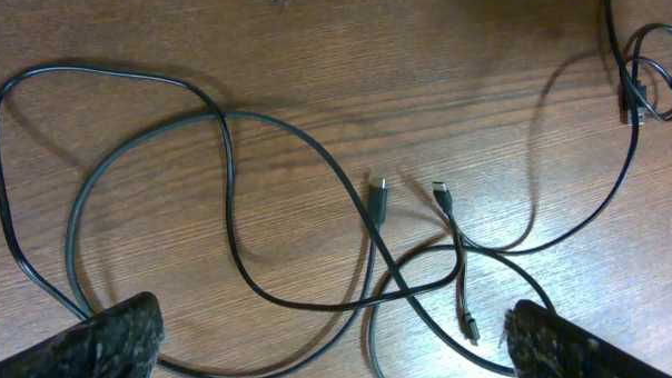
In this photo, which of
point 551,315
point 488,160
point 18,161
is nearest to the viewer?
point 551,315

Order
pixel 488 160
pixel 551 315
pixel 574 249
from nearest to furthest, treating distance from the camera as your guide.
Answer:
1. pixel 551 315
2. pixel 488 160
3. pixel 574 249

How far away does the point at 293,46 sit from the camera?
217 millimetres

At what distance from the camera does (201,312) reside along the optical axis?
22.2 cm

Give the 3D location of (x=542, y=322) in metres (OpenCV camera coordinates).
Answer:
(0.048, 0.031, 0.082)

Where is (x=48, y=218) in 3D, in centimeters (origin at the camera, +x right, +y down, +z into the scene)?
(-15.4, 1.6, 19.5)

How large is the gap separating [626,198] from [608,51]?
4.86 inches

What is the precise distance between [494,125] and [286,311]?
19.5cm

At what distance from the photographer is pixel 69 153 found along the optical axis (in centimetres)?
19.4

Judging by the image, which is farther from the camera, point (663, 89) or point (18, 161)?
point (663, 89)

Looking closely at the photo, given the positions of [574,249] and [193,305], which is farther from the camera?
[574,249]

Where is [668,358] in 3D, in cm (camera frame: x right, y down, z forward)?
(31.8, 16.2, 33.6)

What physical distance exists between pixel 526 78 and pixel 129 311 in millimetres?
281

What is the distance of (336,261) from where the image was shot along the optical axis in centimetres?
24.0

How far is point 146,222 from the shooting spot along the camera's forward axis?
0.208 metres

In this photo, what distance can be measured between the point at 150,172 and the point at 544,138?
0.274 metres

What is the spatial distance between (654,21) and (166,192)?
0.389 m

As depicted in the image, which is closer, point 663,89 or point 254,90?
point 254,90

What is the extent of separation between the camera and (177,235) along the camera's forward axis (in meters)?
0.213

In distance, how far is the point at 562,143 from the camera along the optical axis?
27.6cm

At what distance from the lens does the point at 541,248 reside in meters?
0.283

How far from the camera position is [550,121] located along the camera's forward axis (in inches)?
10.66

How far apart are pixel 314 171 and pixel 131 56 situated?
11.9 centimetres
